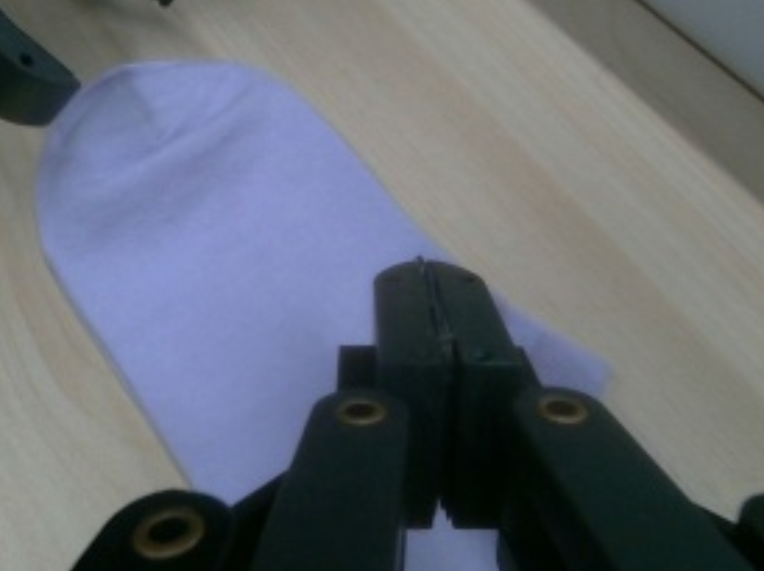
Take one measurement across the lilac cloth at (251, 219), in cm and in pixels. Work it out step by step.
Actual span ≈ 8.6 cm
Opposite edges: (105, 349), (341, 140)
Span in pixels = √((341 - 105)² + (349 - 140)²) = 315 px
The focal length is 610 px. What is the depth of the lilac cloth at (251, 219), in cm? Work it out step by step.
Depth = focal length × actual span / span in pixels = 610 × 8.6 / 315 = 16.7 cm
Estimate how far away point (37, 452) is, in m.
0.139
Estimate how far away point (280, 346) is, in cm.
15.1
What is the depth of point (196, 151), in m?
0.177
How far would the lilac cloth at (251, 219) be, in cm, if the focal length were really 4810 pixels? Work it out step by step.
Depth = focal length × actual span / span in pixels = 4810 × 8.6 / 315 = 131.3 cm
